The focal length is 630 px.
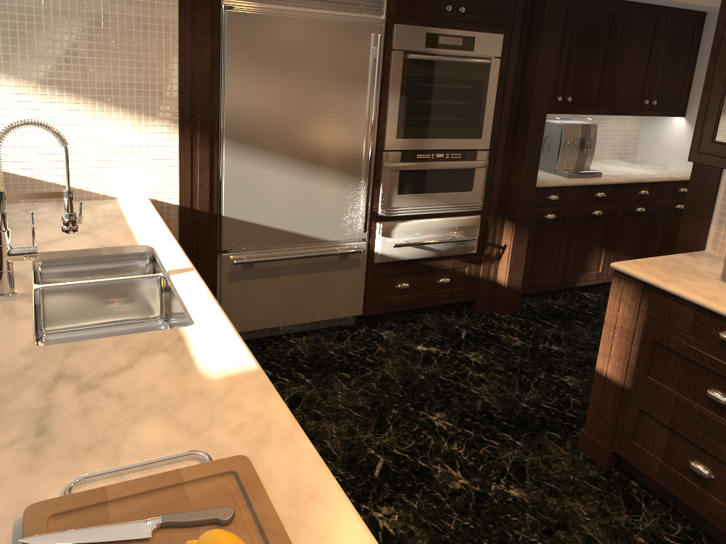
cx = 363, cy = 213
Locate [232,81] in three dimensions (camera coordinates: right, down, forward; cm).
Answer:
(-65, -66, 312)

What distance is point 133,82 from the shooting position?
292cm

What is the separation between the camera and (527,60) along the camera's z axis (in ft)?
12.8

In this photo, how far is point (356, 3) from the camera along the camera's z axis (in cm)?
334

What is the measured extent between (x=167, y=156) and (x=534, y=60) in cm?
226

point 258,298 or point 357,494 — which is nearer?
point 357,494

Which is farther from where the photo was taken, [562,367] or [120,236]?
[562,367]

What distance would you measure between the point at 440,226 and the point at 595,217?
1.38 metres

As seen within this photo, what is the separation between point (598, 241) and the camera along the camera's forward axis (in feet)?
15.3

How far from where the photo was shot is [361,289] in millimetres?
3812

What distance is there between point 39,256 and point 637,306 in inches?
91.3

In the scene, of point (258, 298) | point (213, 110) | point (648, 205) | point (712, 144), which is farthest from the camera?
point (648, 205)

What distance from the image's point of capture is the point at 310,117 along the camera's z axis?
3365mm

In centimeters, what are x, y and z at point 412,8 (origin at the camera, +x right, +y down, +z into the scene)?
(27, -114, 347)

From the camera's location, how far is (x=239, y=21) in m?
3.06

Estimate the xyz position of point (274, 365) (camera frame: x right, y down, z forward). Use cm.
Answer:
(-48, 83, 340)

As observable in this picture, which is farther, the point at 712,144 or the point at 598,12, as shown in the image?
the point at 598,12

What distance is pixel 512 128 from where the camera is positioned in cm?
401

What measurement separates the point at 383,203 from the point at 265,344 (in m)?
1.07

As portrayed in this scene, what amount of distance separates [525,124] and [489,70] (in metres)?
0.43

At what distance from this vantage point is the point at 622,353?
2.64 metres

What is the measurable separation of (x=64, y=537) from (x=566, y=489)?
2.17 m

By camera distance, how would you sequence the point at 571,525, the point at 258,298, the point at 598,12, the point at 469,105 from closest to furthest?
the point at 571,525 < the point at 258,298 < the point at 469,105 < the point at 598,12
